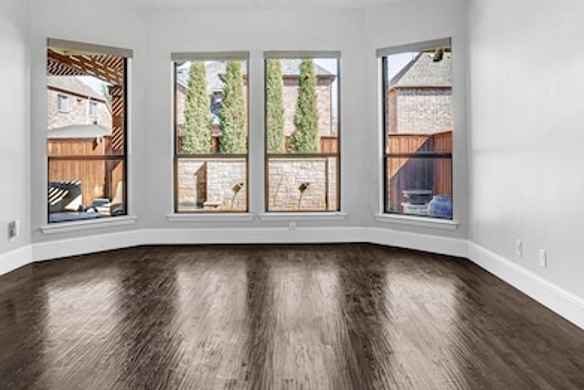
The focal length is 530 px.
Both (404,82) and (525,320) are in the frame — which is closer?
(525,320)

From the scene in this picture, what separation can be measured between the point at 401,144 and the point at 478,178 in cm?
114

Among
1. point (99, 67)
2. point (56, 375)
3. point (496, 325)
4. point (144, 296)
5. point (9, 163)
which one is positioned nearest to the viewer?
point (56, 375)

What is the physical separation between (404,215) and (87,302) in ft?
11.3

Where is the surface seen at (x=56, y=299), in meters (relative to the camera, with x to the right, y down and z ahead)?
(-1.75, 0.77, 4.01)

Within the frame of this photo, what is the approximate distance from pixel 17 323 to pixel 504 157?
386 cm

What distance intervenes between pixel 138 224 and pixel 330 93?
2738 millimetres

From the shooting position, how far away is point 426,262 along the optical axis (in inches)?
206

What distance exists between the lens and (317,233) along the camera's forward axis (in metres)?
6.27

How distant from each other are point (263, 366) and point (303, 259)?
273cm

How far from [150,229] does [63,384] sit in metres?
3.83

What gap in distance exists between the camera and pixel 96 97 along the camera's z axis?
19.3 ft

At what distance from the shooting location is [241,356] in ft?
9.39

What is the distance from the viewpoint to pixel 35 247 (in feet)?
17.7

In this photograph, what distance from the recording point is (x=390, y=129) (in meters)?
6.03

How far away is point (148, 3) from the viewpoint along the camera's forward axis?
19.6 ft

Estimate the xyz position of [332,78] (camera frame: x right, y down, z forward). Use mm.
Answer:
(482, -1391, 6198)

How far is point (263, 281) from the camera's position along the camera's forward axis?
178 inches

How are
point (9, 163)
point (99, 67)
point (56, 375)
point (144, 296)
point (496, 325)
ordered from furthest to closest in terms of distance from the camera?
point (99, 67), point (9, 163), point (144, 296), point (496, 325), point (56, 375)

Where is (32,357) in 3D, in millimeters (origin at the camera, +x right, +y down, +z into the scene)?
(-1365, 849, 2872)

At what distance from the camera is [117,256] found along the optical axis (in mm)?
5657

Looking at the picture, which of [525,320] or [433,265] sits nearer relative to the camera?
[525,320]

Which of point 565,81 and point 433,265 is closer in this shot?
point 565,81
